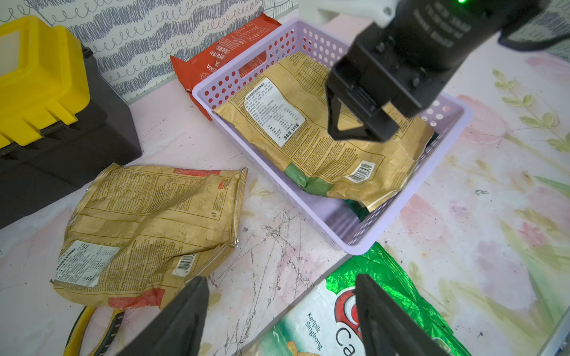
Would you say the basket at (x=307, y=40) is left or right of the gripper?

right

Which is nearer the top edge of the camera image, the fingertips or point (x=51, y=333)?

the fingertips

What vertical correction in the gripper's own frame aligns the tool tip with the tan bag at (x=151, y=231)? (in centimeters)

down by 10.7 cm

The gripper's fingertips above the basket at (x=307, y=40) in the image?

no

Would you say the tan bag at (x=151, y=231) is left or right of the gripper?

left

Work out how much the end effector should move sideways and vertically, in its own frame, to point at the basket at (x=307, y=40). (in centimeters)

right by 5.2 cm, up by 13.0 cm

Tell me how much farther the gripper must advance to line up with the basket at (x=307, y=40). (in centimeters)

40.7 cm

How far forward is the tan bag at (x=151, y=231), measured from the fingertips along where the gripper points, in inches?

6.0 in

